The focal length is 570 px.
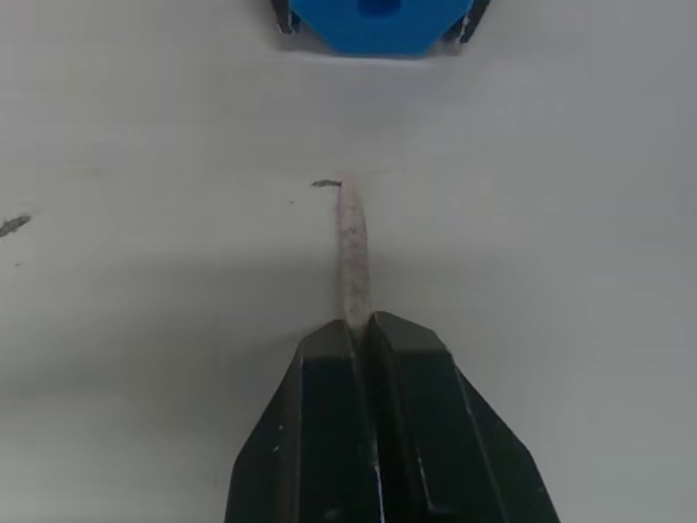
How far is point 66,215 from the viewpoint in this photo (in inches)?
4.10

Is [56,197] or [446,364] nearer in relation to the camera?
[446,364]

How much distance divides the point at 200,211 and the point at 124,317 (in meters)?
0.024

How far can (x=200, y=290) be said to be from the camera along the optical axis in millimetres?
102

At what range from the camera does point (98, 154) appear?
0.107 metres

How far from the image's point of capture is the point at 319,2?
0.320ft

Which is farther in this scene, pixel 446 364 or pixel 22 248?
pixel 22 248

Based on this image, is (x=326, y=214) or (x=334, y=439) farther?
(x=326, y=214)

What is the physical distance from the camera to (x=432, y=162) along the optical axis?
11.2cm

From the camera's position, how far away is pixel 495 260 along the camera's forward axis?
10.8cm

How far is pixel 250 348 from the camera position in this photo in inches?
3.91

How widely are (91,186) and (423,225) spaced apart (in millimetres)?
64

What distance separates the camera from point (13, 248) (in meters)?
0.103

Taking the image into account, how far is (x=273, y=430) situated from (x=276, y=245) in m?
0.043

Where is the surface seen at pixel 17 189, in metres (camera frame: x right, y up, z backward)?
(-0.064, 0.014, -0.105)

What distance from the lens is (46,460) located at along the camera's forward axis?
92 mm

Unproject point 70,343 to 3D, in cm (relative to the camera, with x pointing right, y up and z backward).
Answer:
(-5.0, -1.5, -9.8)

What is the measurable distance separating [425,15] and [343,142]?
0.026 m

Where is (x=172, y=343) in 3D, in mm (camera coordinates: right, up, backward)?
(-31, -15, -99)

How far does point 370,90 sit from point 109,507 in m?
0.089

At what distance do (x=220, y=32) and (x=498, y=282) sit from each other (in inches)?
2.91
